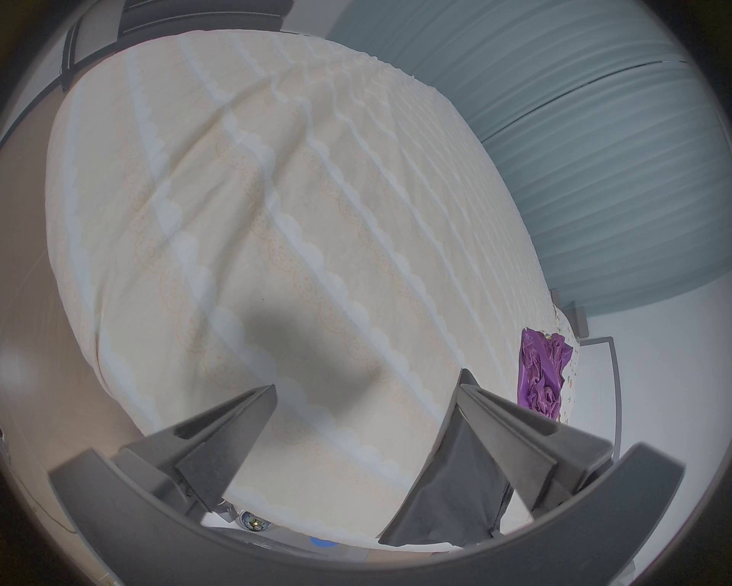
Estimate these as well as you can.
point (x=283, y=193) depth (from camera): 136 mm
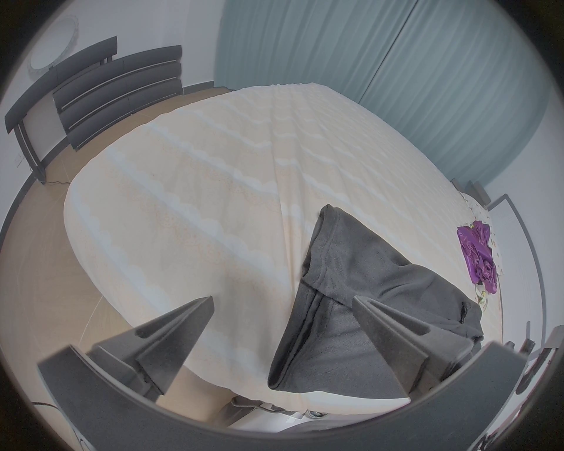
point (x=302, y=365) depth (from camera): 94 mm
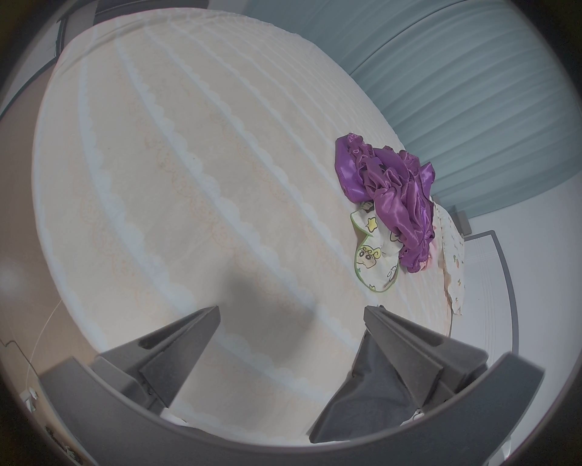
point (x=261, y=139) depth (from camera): 176 mm
